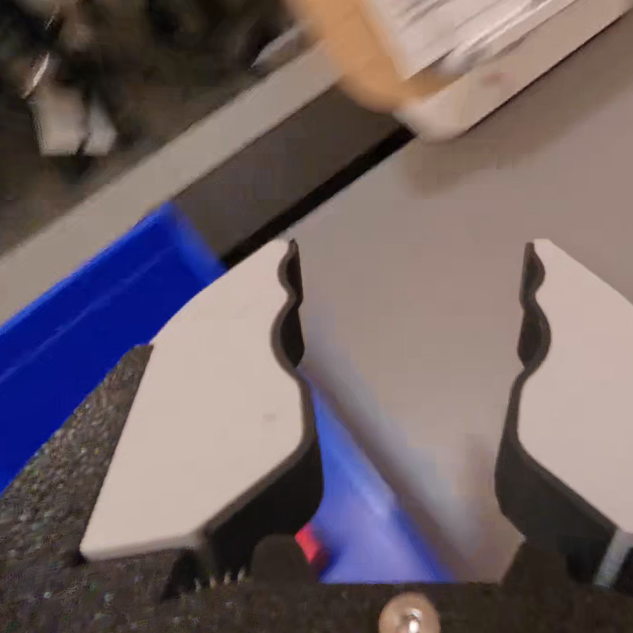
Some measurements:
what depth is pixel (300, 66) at 50.2 cm.
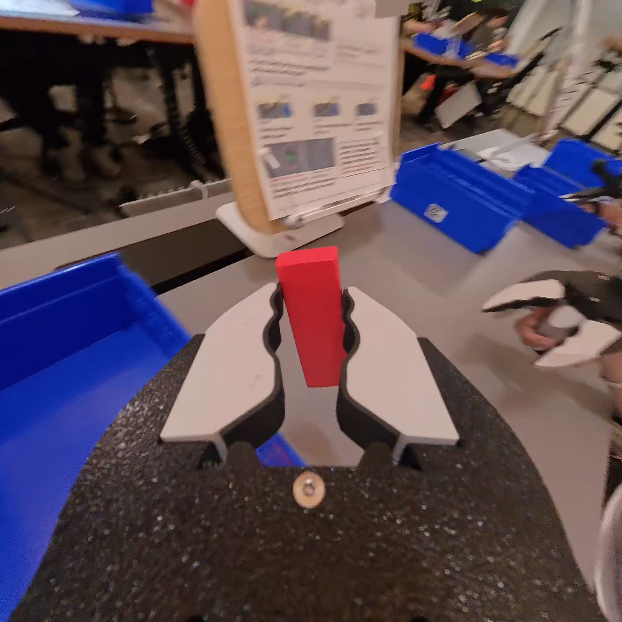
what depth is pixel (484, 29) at 345.9 cm.
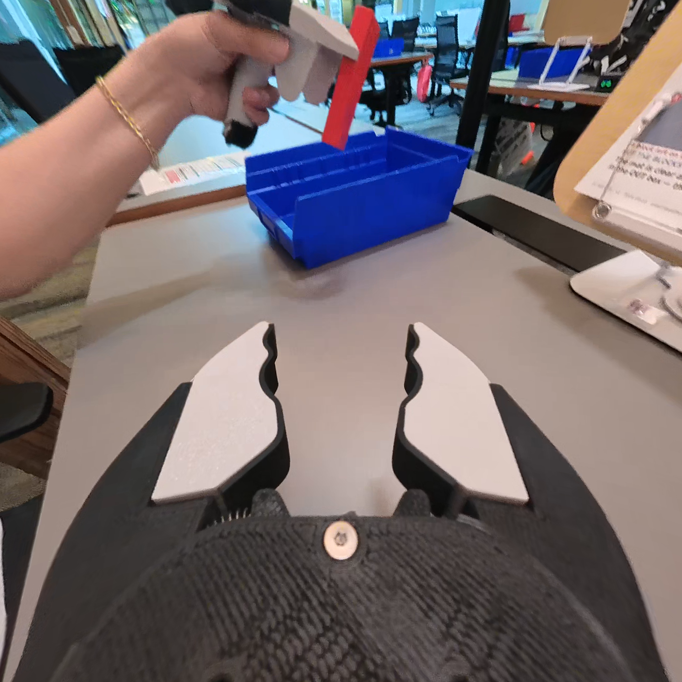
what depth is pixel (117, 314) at 36.4 cm.
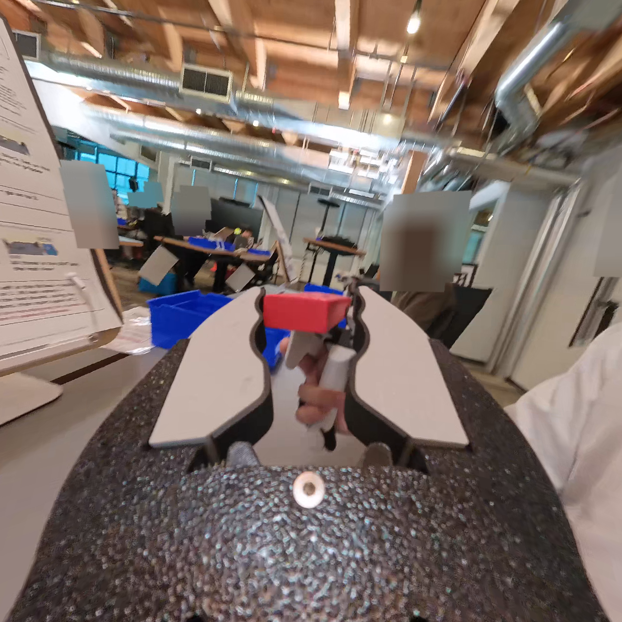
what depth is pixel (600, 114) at 261.9 cm.
